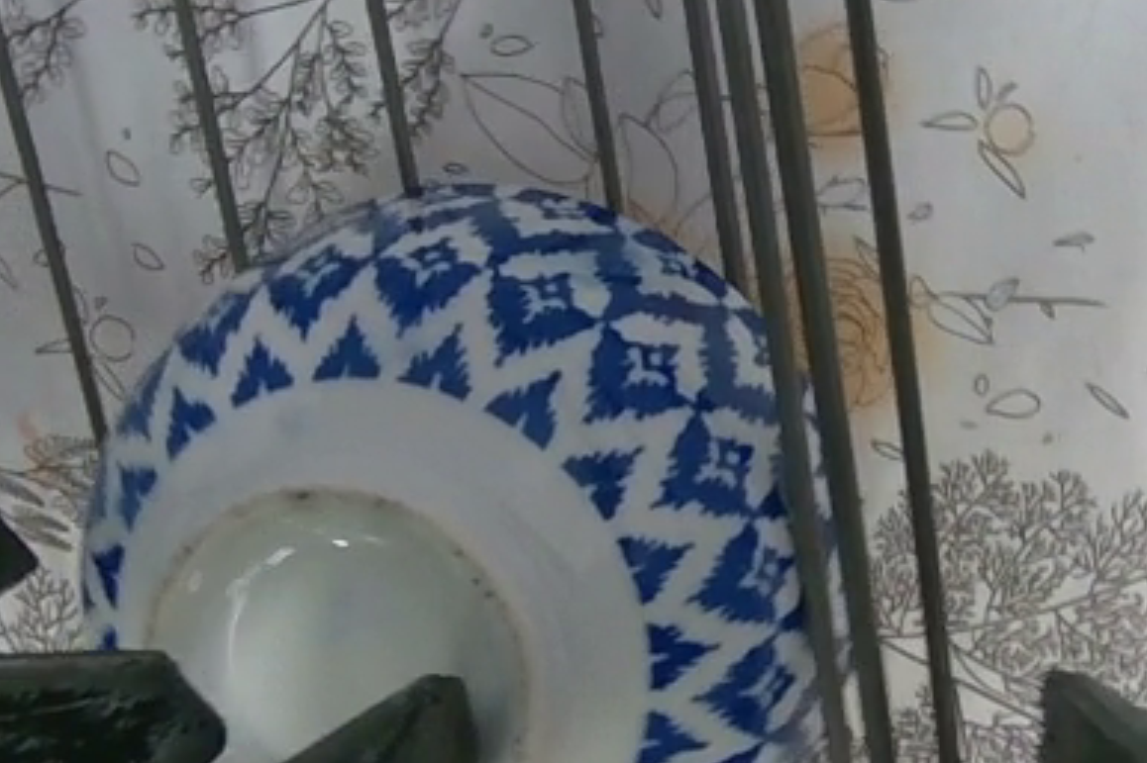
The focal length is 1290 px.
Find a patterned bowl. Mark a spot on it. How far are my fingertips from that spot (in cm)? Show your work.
Where the fingertips would meet: pixel (754, 704), depth ≈ 14.9 cm
Patterned bowl: pixel (438, 479), depth ≈ 14.8 cm
Ahead = object depth − fingertip depth = 14.8 − 14.9 = -0.1 cm
Right of the fingertips ≈ -3.6 cm
Down from the fingertips ≈ -2.6 cm
Total distance = √(ahead² + right² + down²) = √((-0.1)² + (-3.6)² + (-2.6)²) = 4.4 cm
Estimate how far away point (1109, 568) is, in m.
0.219
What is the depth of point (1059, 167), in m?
0.205
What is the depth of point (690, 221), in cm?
21.3
